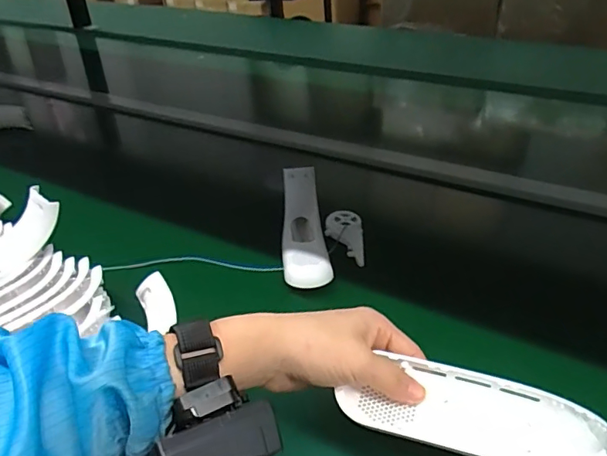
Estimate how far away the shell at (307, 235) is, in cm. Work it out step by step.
Edge pixels: (297, 168), (310, 289)
Physical size ≈ 14.2 cm
Apparent size = √((310 - 297)² + (289 - 168)²) = 122 px
Focal length ≈ 500 px
Depth = focal length × physical size / apparent size = 500 × 14.2 / 122 = 58.2 cm
